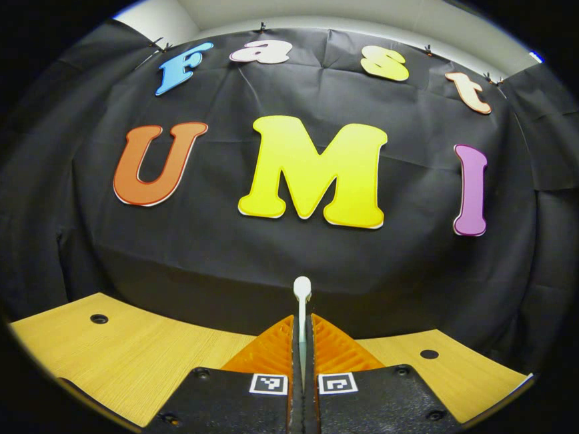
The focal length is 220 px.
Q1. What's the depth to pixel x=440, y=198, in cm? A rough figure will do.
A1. 45

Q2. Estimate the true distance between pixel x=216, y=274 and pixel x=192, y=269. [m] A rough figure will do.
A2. 0.06

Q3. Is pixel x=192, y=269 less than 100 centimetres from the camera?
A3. yes

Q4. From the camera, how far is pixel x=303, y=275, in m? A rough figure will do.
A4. 0.43

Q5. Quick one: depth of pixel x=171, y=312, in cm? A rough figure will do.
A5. 42

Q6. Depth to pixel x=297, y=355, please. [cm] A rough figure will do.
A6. 8

